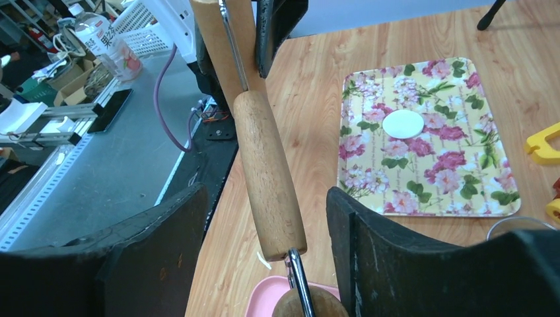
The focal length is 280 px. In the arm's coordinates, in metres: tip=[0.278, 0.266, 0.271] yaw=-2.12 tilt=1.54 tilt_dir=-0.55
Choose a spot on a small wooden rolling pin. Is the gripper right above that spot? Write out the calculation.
Small wooden rolling pin: pixel (273, 198)
Going straight down, the gripper lands at: (265, 191)
Offset right in the image ≈ 0.007 m
Offset up in the image ≈ -0.011 m
Image right, in the arm's axes = (cos(yaw), sin(yaw)) = (cos(-2.12), sin(-2.12)) = (-0.522, -0.853)
Image up, in the arm's axes = (-sin(yaw), cos(yaw)) = (0.853, -0.522)
Move = offset right · image right + offset up · image up = 0.007 · (-0.522, -0.853) + (-0.011) · (0.853, -0.522) = (-0.013, 0.000) m
Goal = tip + move = (0.278, 0.266) + (-0.013, 0.000) = (0.265, 0.266) m
Length of the move = √((-0.013)² + 0.000²) = 0.013 m
Lined up (within 0.02 m)? 0.013 < 0.02, so yes
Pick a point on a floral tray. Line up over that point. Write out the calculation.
Floral tray: pixel (438, 173)
Going straight down, the gripper lands at: (265, 191)
Offset right in the image ≈ 0.166 m
Offset up in the image ≈ 0.143 m
Image right, in the arm's axes = (cos(yaw), sin(yaw)) = (cos(-2.12), sin(-2.12)) = (-0.522, -0.853)
Image up, in the arm's axes = (-sin(yaw), cos(yaw)) = (0.853, -0.522)
Move = offset right · image right + offset up · image up = 0.166 · (-0.522, -0.853) + 0.143 · (0.853, -0.522) = (0.035, -0.216) m
Goal = tip + move = (0.278, 0.266) + (0.035, -0.216) = (0.313, 0.050) m
Length of the move = √(0.035² + (-0.216)²) = 0.219 m
Lined up already (within 0.02 m)? 0.219 ≥ 0.02, so no
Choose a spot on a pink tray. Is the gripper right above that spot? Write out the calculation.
Pink tray: pixel (269, 290)
Going straight down, the gripper lands at: (265, 191)
Offset right in the image ≈ -0.079 m
Offset up in the image ≈ 0.013 m, after correcting for the viewing angle (in raw pixels, the point is below the landing spot)
Image right, in the arm's axes = (cos(yaw), sin(yaw)) = (cos(-2.12), sin(-2.12)) = (-0.522, -0.853)
Image up, in the arm's axes = (-sin(yaw), cos(yaw)) = (0.853, -0.522)
Move = offset right · image right + offset up · image up = -0.079 · (-0.522, -0.853) + 0.013 · (0.853, -0.522) = (0.052, 0.061) m
Goal = tip + move = (0.278, 0.266) + (0.052, 0.061) = (0.330, 0.327) m
Length of the move = √(0.052² + 0.061²) = 0.080 m
Lined up (within 0.02 m)? 0.080 ≥ 0.02, so no
